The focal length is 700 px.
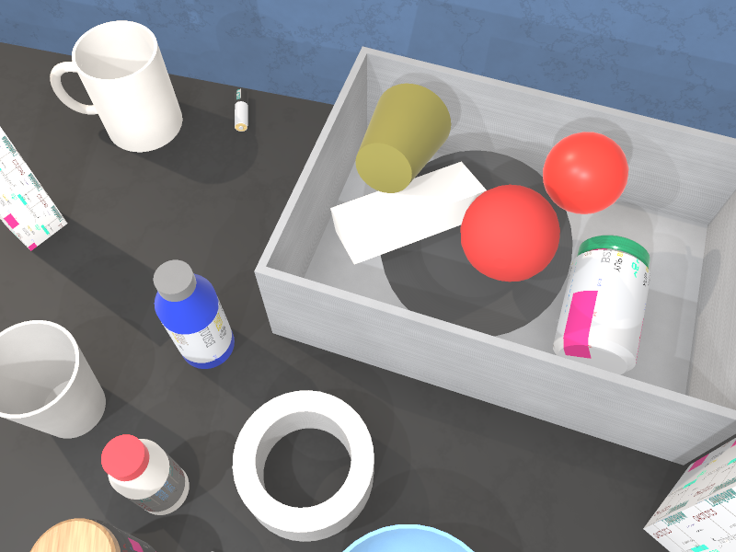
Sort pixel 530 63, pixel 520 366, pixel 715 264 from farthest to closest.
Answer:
pixel 530 63 > pixel 715 264 > pixel 520 366

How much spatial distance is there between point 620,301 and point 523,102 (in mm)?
204

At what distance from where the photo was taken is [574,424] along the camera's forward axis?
0.600 meters

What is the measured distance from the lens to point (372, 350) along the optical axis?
0.611 meters

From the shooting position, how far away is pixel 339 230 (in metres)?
0.606

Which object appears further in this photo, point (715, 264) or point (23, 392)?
point (715, 264)

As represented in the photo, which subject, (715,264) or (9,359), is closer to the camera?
(9,359)

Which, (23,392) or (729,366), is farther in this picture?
(23,392)

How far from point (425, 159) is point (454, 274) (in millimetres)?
109

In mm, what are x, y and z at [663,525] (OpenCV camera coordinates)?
(228, 193, 539)

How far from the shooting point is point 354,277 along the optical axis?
0.680 metres

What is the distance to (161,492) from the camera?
1.736 ft

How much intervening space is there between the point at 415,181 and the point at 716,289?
287 mm

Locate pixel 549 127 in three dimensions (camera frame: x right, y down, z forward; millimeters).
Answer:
(174, -142, 666)

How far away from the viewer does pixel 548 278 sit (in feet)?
2.047

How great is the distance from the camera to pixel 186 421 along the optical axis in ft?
2.017

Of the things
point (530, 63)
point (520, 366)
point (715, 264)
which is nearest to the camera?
point (520, 366)

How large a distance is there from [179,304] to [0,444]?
0.726 feet

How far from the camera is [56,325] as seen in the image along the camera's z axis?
552mm

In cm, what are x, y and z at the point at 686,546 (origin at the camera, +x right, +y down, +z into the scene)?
(24.4, 20.7, 53.4)

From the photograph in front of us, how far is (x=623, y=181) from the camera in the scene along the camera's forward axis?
0.581 m

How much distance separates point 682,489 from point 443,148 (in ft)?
1.305

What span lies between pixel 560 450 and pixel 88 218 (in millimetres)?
513
